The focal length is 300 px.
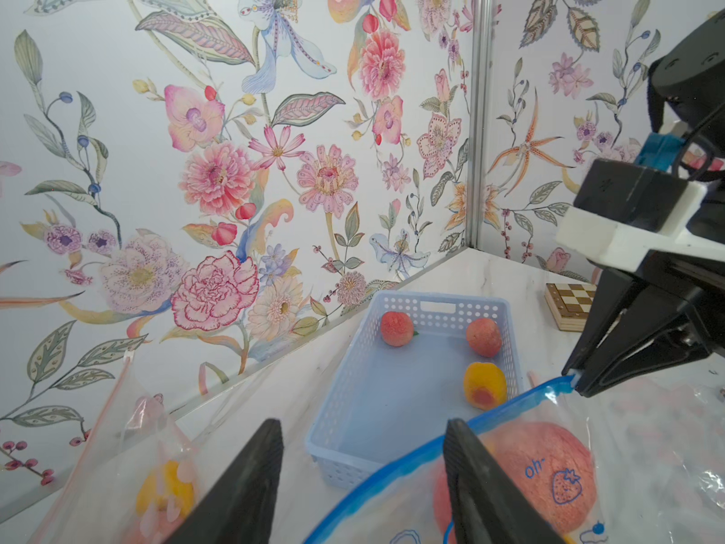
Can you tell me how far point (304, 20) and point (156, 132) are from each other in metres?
0.310

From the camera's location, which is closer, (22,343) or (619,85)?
(22,343)

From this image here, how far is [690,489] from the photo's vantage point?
351 millimetres

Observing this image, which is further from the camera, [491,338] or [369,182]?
[369,182]

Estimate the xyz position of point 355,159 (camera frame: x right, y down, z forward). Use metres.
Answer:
(-0.016, -0.233, 0.668)

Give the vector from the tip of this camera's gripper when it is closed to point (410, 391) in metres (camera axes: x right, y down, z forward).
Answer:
(0.079, 0.135, 0.411)

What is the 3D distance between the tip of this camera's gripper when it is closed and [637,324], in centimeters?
18.4

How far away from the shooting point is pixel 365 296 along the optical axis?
794 mm

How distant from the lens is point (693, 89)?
0.519 feet

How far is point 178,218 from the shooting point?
1.594 feet

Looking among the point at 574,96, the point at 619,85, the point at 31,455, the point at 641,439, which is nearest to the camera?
the point at 641,439

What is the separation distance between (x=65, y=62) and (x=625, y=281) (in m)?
0.605

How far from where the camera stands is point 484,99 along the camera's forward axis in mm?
818

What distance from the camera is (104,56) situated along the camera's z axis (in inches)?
15.11

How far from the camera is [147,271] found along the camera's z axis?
477mm

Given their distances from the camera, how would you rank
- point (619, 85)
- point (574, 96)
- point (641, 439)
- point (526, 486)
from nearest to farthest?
point (526, 486) < point (641, 439) < point (619, 85) < point (574, 96)

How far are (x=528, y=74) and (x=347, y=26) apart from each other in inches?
17.90

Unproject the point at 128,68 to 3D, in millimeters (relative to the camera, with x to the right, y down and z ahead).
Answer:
(-312, -254, 401)

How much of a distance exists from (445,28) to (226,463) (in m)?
0.930

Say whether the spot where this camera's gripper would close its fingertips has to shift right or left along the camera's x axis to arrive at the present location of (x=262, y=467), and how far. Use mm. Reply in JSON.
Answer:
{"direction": "left", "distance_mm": 26}

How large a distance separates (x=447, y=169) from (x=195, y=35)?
2.097 ft

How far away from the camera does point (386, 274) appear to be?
0.828 meters

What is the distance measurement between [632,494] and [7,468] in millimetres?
812

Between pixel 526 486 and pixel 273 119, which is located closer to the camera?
pixel 526 486

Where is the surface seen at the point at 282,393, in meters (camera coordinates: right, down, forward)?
(-0.141, 0.199, 0.541)

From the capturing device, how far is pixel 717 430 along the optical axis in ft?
1.317

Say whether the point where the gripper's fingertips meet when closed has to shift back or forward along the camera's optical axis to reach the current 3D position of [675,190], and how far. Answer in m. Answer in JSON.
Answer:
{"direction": "forward", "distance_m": 0.037}
